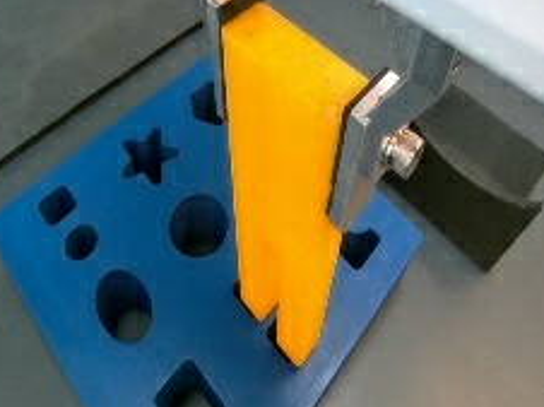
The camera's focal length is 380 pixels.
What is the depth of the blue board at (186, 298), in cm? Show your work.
True size ≈ 23.2 cm
Opposite edges: (38, 183), (317, 400)
Size in the image = √((317 − 38)² + (400 − 183)²) = 353 px
Depth = focal length × true size ÷ size in the image = 380 × 23.2 ÷ 353 = 25.0 cm
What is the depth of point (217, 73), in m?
0.14
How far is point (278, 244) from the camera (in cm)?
17.3
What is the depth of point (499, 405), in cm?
28.0
